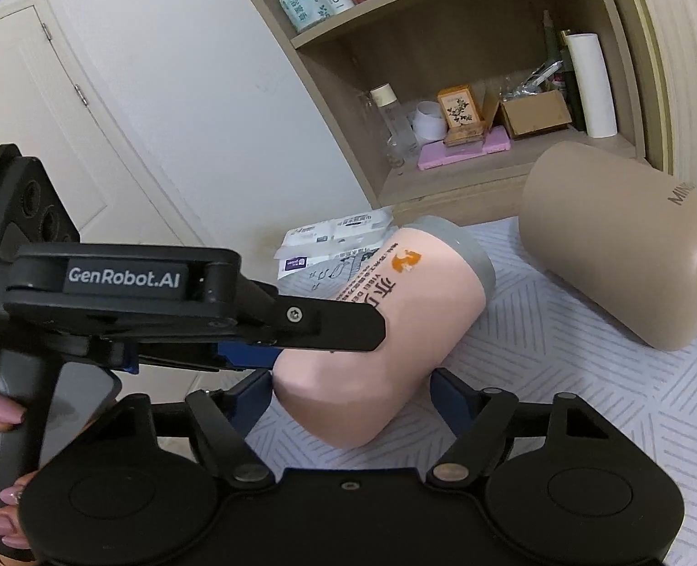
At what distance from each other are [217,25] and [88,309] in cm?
101.0

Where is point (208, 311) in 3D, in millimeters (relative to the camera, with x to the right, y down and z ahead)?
(-31, 6, 71)

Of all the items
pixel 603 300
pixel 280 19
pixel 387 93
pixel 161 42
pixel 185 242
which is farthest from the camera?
pixel 185 242

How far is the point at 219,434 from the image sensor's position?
67mm

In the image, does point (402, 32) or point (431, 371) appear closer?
point (431, 371)

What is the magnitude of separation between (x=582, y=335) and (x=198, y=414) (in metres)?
0.17

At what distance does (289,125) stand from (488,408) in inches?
37.90

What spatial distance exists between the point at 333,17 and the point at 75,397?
0.52m

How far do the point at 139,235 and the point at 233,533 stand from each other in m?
1.22

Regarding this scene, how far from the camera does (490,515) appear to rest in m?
0.04

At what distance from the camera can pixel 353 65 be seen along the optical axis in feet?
1.94

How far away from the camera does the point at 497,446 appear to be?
65 millimetres

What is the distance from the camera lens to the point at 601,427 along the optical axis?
0.06m

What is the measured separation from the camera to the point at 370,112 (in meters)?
0.59

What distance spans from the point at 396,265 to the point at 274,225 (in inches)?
41.88

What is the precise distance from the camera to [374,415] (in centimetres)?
13.2

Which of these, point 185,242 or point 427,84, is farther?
point 185,242

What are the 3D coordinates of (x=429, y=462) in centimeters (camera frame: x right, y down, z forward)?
(3.7, 8.1, 13.4)

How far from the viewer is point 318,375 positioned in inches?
5.14

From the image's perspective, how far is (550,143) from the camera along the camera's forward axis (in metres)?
0.46

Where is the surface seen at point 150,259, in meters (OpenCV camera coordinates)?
(-0.045, -0.006, 0.068)

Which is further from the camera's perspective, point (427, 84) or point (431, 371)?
point (427, 84)

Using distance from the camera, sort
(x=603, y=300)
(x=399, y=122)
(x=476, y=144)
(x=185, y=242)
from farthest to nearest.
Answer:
(x=185, y=242), (x=399, y=122), (x=476, y=144), (x=603, y=300)
